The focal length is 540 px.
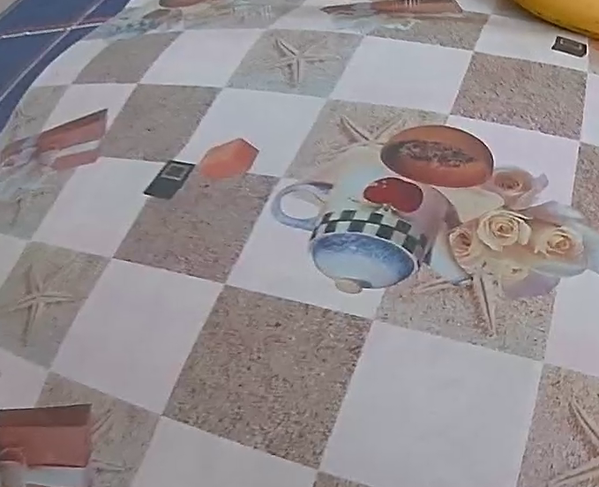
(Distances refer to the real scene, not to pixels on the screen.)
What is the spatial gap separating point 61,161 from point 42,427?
0.565 feet

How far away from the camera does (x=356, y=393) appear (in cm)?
18.7

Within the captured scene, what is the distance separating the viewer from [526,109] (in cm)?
25.9

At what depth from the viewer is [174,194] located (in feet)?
0.889

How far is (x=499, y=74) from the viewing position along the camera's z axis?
280 mm

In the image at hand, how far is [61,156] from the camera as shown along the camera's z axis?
1.048ft

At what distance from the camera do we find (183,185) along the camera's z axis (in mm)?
273

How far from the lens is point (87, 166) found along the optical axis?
305mm

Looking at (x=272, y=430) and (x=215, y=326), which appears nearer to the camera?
(x=272, y=430)

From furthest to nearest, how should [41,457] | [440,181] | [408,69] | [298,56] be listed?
[298,56] → [408,69] → [440,181] → [41,457]

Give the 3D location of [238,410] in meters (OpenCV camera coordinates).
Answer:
(-0.024, 0.061, 0.193)

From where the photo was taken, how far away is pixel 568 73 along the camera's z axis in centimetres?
27.2

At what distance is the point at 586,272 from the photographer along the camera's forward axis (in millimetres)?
197

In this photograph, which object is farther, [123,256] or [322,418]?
[123,256]

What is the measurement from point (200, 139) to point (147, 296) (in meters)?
0.099

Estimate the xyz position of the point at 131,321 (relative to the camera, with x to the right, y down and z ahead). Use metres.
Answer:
(-0.074, 0.031, 0.229)

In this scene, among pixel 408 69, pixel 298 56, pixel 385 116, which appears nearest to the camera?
pixel 385 116

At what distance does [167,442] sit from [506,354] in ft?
0.433

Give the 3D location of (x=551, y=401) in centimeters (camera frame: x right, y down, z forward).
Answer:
(8.8, 5.4, 16.9)

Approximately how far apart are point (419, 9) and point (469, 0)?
0.125ft

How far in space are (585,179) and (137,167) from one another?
0.754ft

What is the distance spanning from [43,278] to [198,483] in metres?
0.144

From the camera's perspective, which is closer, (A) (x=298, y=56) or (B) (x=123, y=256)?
(B) (x=123, y=256)
